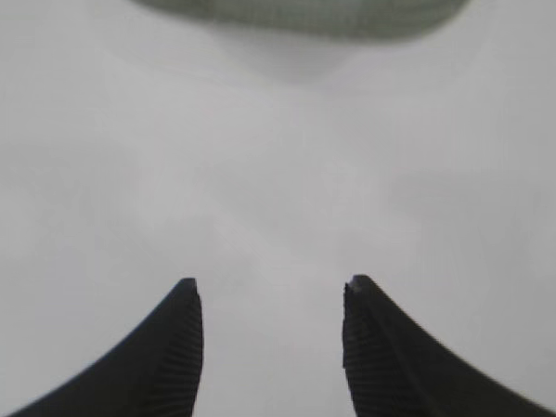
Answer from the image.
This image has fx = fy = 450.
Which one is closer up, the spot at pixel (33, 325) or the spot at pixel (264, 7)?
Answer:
the spot at pixel (264, 7)
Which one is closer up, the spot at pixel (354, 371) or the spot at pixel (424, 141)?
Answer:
the spot at pixel (354, 371)
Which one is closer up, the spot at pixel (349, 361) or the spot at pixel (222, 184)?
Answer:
the spot at pixel (349, 361)
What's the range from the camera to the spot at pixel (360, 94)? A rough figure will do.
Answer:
26 cm
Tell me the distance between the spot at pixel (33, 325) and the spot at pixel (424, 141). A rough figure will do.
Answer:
28 cm
